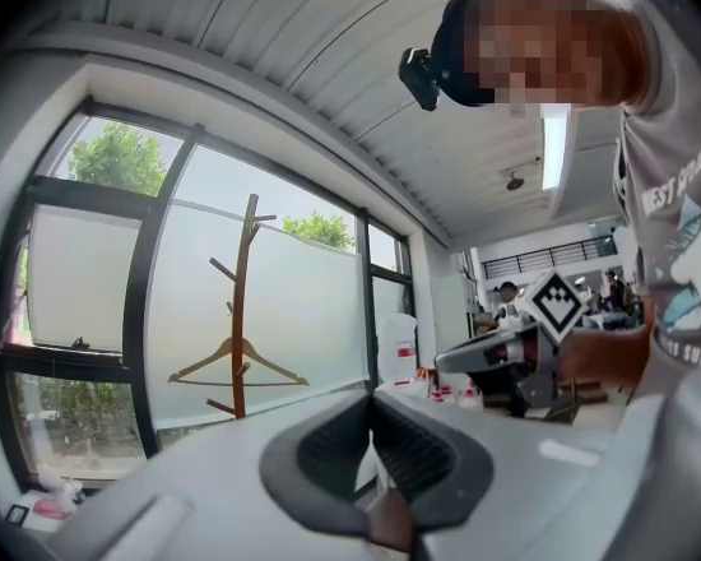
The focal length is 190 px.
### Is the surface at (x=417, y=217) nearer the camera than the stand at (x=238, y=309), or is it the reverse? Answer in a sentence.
Weighing the surface at (x=417, y=217) against the stand at (x=238, y=309) for camera distance, the nearer is the stand at (x=238, y=309).

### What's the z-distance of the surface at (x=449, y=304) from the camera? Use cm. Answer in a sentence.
From the lens, the surface at (x=449, y=304) is about 214.6 centimetres away.

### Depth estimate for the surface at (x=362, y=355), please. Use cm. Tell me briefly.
The surface at (x=362, y=355) is at a depth of 175.4 centimetres.

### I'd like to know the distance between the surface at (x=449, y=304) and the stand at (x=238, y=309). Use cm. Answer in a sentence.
The Euclidean distance from the surface at (x=449, y=304) to the stand at (x=238, y=309) measures 223.0 centimetres.

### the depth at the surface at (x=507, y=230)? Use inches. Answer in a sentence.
In this image, the depth of the surface at (x=507, y=230) is roughly 101.5 inches.

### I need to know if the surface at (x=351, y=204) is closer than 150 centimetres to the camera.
No.

